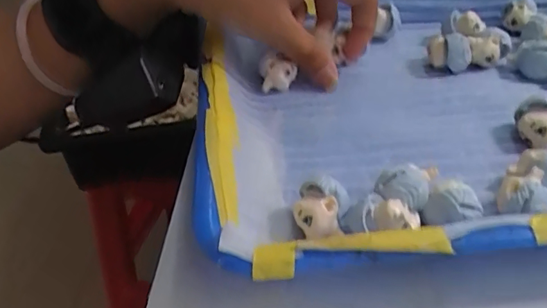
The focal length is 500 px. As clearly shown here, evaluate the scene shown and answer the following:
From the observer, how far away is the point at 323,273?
0.617 feet

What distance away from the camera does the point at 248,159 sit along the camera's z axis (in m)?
0.264

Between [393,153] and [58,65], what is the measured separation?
0.209m

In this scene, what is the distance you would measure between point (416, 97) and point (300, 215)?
0.128 m

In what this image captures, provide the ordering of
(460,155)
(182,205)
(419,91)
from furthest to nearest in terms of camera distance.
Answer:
1. (419,91)
2. (460,155)
3. (182,205)

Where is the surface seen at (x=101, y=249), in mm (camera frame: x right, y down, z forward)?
(-293, 162, 849)

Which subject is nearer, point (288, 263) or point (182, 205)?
point (288, 263)

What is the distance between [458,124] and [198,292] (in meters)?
0.171

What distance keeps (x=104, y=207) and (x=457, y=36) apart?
25.17 inches

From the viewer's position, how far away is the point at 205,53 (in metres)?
0.301

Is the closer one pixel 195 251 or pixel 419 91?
pixel 195 251

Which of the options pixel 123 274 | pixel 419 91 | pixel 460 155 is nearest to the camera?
pixel 460 155

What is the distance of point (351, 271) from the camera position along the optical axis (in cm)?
18.8

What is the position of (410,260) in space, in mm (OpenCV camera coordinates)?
(51, 40, 187)

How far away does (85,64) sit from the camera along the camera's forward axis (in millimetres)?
305

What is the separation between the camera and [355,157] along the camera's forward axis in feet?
0.854

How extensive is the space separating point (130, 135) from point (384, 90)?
1.105 feet

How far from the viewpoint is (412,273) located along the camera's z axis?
190 millimetres

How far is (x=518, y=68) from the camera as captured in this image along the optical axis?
0.318 m

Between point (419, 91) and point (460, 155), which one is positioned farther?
point (419, 91)

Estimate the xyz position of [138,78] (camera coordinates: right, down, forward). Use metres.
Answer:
(-0.076, -0.043, 0.282)

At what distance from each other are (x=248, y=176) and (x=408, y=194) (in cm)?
8.1

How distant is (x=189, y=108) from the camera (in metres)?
0.586
